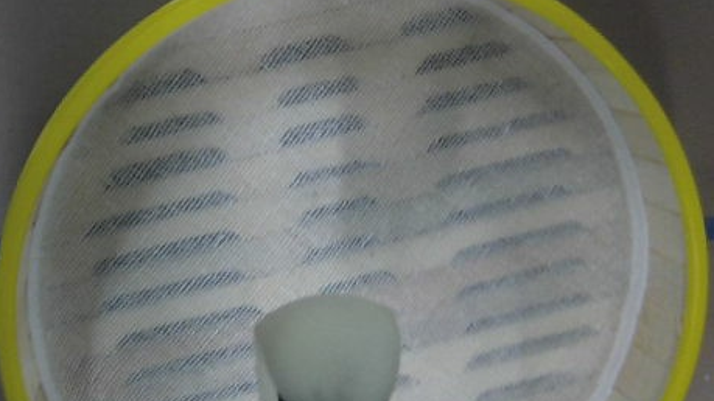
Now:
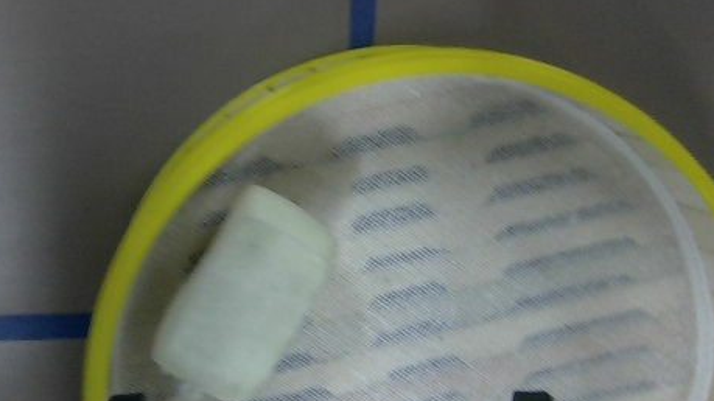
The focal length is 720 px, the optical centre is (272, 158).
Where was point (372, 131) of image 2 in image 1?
[299, 41]
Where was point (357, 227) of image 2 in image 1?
[284, 141]
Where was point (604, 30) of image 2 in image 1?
out of view
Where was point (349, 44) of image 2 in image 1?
out of view
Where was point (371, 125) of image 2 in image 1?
[297, 34]
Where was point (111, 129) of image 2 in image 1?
[29, 45]
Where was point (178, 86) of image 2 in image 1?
out of view
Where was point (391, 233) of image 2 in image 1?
[320, 148]
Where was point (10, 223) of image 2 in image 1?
out of view
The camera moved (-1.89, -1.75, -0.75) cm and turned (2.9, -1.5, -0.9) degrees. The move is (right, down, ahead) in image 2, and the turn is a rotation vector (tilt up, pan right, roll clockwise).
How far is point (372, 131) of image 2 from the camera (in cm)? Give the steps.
Same point in image 1: (299, 41)
Lens distortion: small
Without the rotation = (299, 41) rotated by (-2.9, 1.5, 0.9) degrees = (319, 79)
Disparity in x = 319 - 372 = -53 px
Pixels from centre = 319 - 272 = 47 px
Depth = (focal length * move right - pixels from centre * move ahead) / disparity = (720 * (-1.89) - 47 * (-0.75)) / (-53) = (-1360.8 - (-35.25)) / (-53) = -1325.55 / (-53) = 25.0 cm
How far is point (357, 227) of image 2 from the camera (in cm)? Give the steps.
Same point in image 1: (284, 141)
Lens distortion: small
Without the rotation = (284, 141) rotated by (-2.9, 1.5, 0.9) degrees = (303, 178)
Disparity in x = 303 - 357 = -54 px
Pixels from centre = 303 - 272 = 31 px
Depth = (focal length * move right - pixels from centre * move ahead) / disparity = (720 * (-1.89) - 31 * (-0.75)) / (-54) = (-1360.8 - (-23.25)) / (-54) = -1337.55 / (-54) = 24.8 cm
